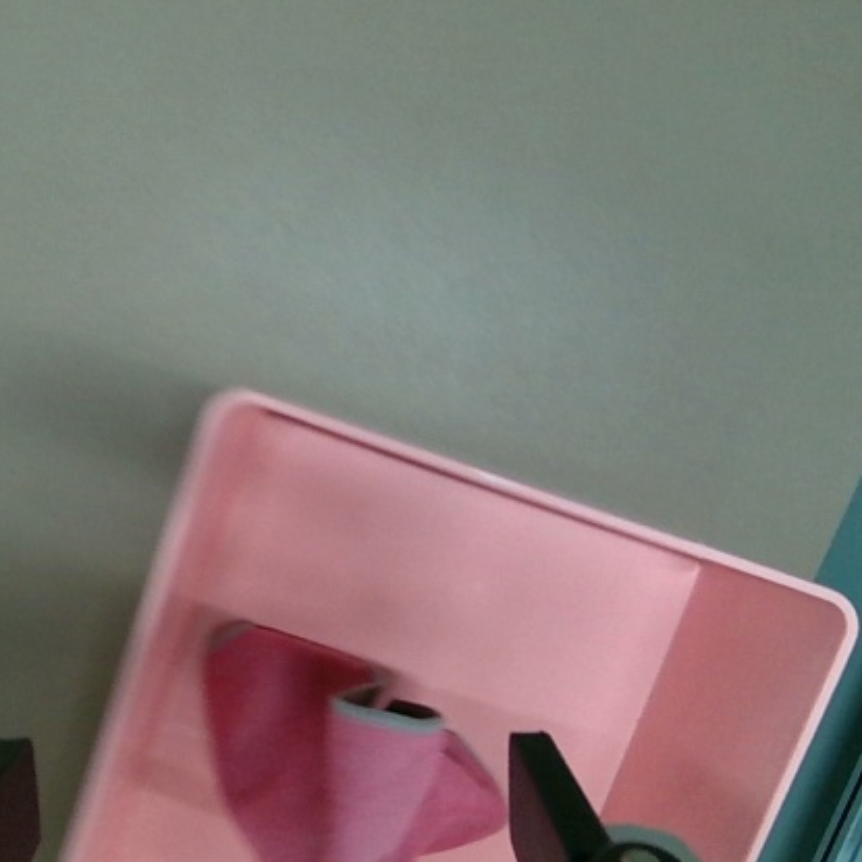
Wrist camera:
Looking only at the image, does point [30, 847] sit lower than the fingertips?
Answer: Yes.
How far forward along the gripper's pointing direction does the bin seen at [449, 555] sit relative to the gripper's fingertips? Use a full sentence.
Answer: The approach depth from the fingertips to the bin seen at [449, 555] is about 21.0 centimeters.
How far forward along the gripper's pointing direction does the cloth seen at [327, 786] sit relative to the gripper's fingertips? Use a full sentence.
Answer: The approach depth from the fingertips to the cloth seen at [327, 786] is about 13.7 centimeters.
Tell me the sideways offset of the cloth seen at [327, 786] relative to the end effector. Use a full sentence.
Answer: To be in line with the cloth seen at [327, 786], the fingertips should slide 1.1 centimeters right.
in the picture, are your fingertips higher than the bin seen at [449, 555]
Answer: No.
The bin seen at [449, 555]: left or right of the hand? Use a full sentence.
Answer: Relative to the end effector, the bin seen at [449, 555] falls on the right.
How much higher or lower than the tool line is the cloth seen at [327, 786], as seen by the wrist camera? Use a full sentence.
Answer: Looking through the wrist camera, the vertical separation between the gripper's forward line and the cloth seen at [327, 786] is 8.5 centimeters down.
